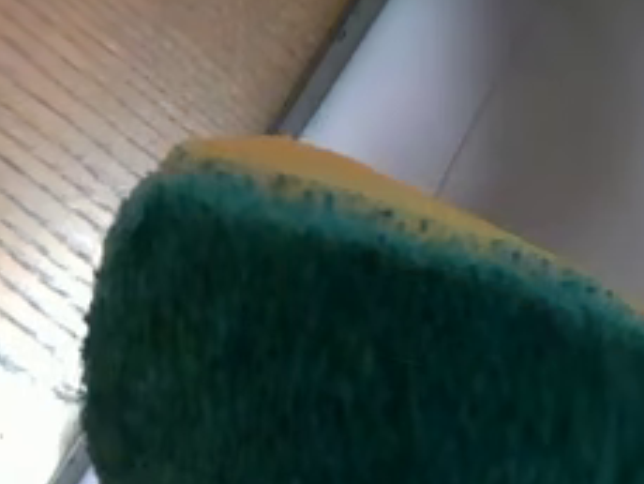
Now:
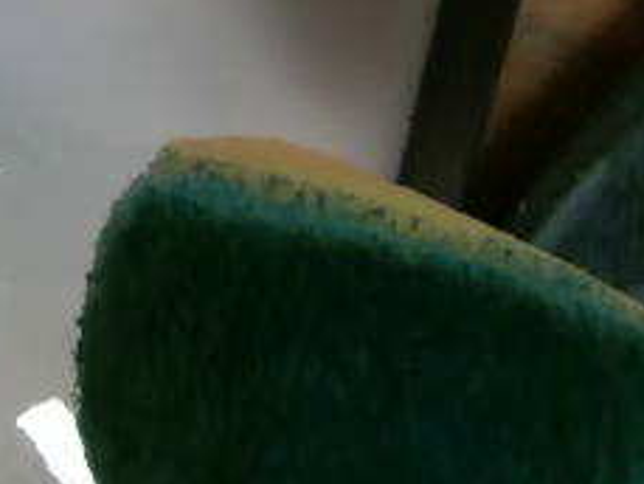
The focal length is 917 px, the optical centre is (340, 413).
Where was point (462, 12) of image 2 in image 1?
out of view
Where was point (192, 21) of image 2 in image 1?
out of view
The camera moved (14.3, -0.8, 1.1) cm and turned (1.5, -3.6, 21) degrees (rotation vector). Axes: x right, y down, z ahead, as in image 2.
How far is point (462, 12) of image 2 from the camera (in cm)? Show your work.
Match in image 1: out of view, so can't triangulate
Depth ≈ 20.7 cm
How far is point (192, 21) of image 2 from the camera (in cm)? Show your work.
Match in image 1: out of view, so can't triangulate
Depth ≈ 20.2 cm
